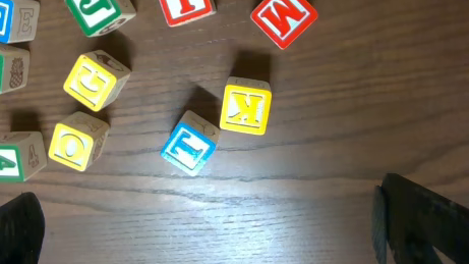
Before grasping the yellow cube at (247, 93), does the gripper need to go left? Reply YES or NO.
NO
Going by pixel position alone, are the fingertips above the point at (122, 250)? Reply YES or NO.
YES
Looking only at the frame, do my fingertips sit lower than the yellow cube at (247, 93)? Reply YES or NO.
YES
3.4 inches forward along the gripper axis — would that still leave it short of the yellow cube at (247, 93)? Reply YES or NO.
YES
